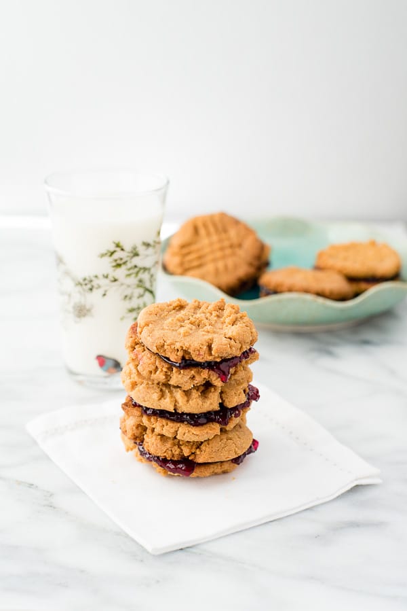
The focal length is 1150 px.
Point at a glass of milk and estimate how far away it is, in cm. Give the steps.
Location: (104, 262)
Edges: (93, 385), (112, 170)
Apparent span = sqrt((112 - 93)**2 + (385 - 170)**2) = 216 px
Real span ~ 11.7 cm
Distance from the camera = focal length * real span / apparent span = 1150 * 11.7 / 216 = 62.3 cm
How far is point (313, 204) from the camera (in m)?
1.02
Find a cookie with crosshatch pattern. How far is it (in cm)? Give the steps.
Location: (218, 253)
Edges: (169, 243), (268, 261)
Apparent span = sqrt((268 - 169)**2 + (261 - 243)**2) = 101 px
Real span ~ 6.8 cm
Distance from the camera = focal length * real span / apparent span = 1150 * 6.8 / 101 = 77.4 cm
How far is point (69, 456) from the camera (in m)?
0.57
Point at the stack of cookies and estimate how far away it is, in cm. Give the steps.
Location: (189, 387)
Edges: (186, 476), (193, 300)
Apparent span = sqrt((193 - 186)**2 + (476 - 300)**2) = 176 px
Real span ~ 8.2 cm
Distance from the camera = focal length * real span / apparent span = 1150 * 8.2 / 176 = 53.6 cm
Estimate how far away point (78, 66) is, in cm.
94.0
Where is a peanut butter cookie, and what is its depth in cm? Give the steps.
Location: (185, 463)
Edges: (125, 450), (254, 451)
Apparent span = sqrt((254 - 125)**2 + (451 - 450)**2) = 129 px
Real span ~ 6.2 cm
Distance from the camera = focal length * real span / apparent span = 1150 * 6.2 / 129 = 55.3 cm
